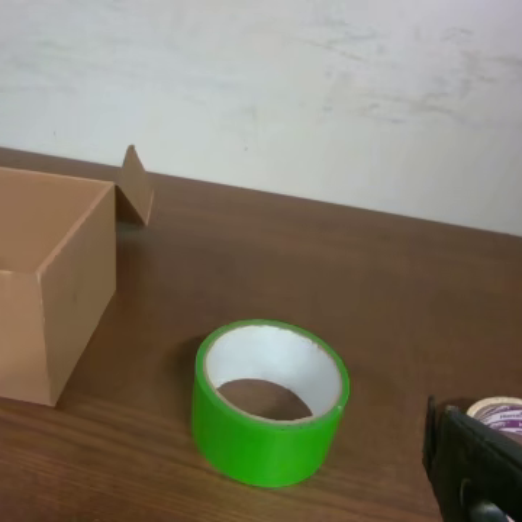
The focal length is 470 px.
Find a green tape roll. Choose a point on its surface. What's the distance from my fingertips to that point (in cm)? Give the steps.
Where the fingertips would meet: pixel (200, 431), depth ≈ 9.5 cm
Green tape roll: pixel (268, 451), depth ≈ 24.7 cm
Forward = object depth - fingertip depth = 24.7 - 9.5 = 15.2 cm
Right of the fingertips ≈ 3.6 cm
Down from the fingertips ≈ 6.6 cm
Straight-line distance = √(forward² + right² + down²) = √(15.2² + 3.6² + 6.6²) = 17.0 cm
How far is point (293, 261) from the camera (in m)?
0.475
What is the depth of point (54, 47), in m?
0.591
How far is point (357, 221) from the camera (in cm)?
56.7
